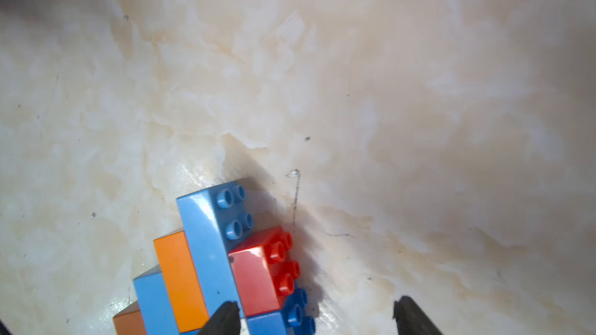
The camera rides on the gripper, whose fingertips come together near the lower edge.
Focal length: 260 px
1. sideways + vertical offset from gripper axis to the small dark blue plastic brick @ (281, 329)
2.0 centimetres left; 3.8 centimetres down
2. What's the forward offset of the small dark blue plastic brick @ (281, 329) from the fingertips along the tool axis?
2.1 centimetres
